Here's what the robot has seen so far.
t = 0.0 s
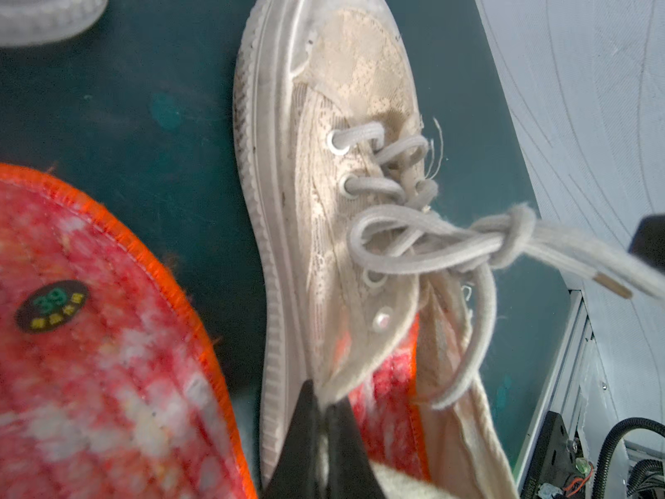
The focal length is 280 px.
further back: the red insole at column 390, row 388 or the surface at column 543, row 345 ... The surface at column 543, row 345
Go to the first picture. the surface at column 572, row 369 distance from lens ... 37.3 cm
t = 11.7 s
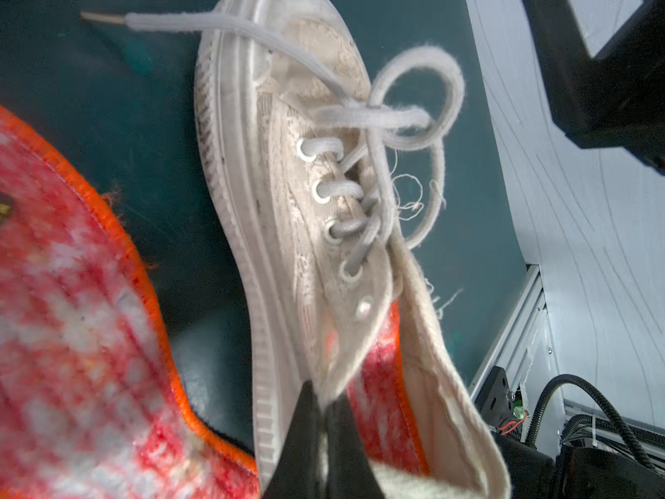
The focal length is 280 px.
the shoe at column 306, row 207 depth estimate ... 11.3 cm
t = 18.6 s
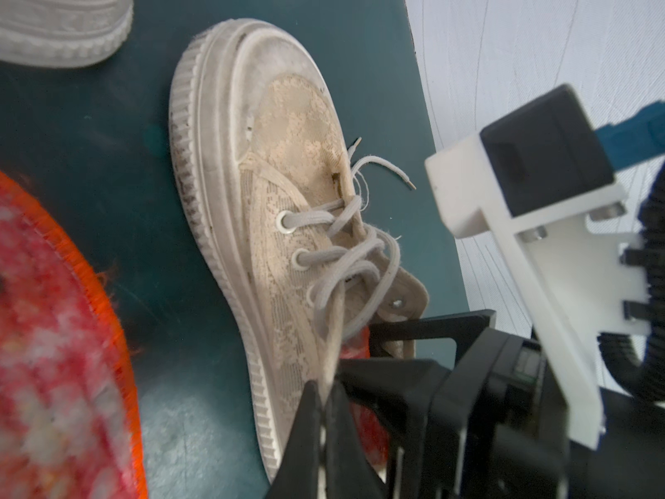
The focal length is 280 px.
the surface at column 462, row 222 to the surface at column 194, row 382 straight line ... 13.1 cm
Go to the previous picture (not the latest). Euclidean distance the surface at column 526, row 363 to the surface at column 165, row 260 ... 48.5 cm
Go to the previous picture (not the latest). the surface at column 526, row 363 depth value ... 41.7 cm
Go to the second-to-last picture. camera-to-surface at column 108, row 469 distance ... 10.4 cm
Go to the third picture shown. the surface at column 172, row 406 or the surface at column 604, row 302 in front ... The surface at column 604, row 302
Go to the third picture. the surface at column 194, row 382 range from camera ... 13.0 cm
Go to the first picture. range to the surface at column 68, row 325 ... 8.4 cm
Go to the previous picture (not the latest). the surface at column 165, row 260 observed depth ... 12.7 cm
